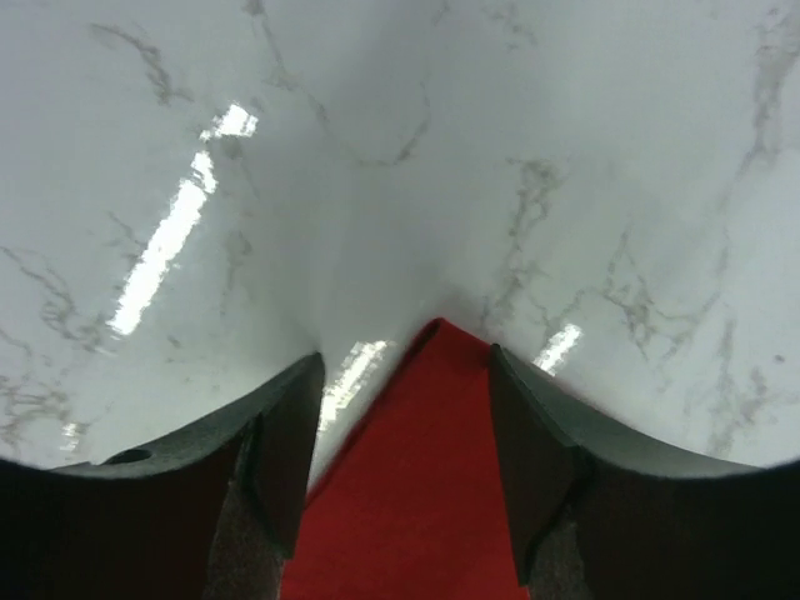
What is the depth value of the crimson cloth located at 404,521 (centimeters)? No need to be exact.
Answer:
18 cm from the camera.
